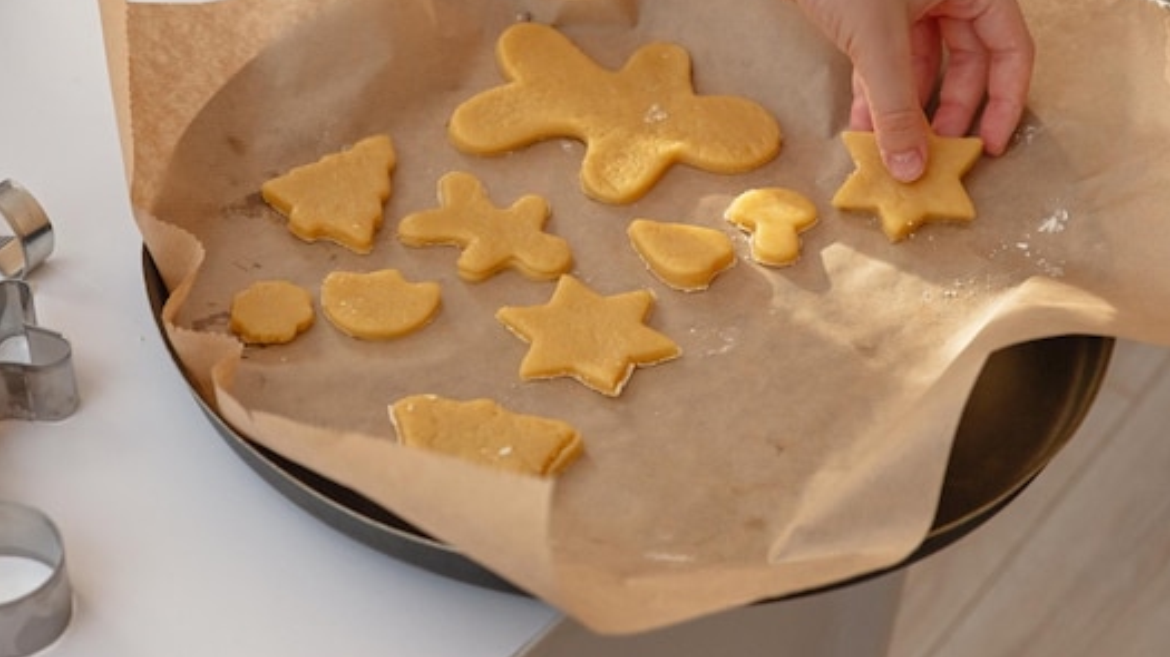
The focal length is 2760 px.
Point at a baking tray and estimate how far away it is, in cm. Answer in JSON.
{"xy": [972, 477], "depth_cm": 97.2}
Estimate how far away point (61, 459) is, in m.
0.989
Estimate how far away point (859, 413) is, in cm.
100.6
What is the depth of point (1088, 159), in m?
1.120
